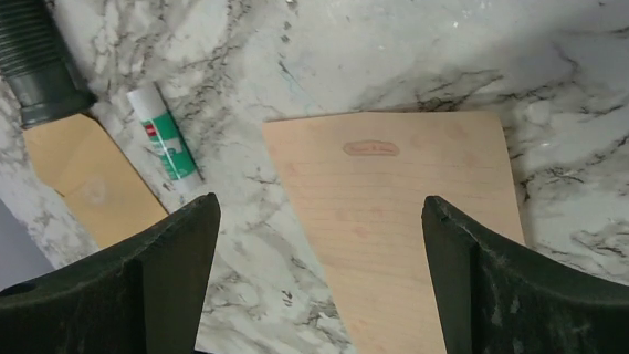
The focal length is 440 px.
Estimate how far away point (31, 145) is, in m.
0.490
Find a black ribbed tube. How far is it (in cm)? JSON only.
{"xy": [21, 40], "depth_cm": 31.1}
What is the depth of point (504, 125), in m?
0.181
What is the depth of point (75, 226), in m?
0.556
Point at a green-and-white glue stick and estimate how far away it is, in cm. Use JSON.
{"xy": [154, 116], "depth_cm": 29.6}
